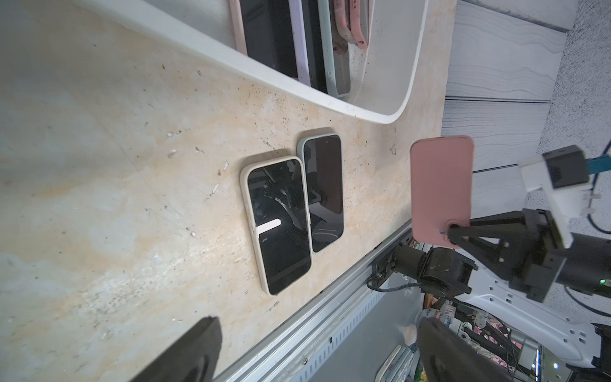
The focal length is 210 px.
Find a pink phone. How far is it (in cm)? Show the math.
Location: (440, 157)
Edges: (442, 137), (442, 246)
Size in the image = 246 - 137 = 109 px
Actual size ≈ 14.3 cm
Depth = focal length × actual size / size in the image = 210 × 14.3 / 109 = 27.6 cm
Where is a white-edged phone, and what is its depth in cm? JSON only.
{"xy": [272, 180], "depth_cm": 22.4}
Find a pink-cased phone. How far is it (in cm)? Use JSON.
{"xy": [342, 21], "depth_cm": 21.2}
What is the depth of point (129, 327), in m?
0.17
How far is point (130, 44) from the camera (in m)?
0.14
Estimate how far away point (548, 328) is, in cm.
36.0
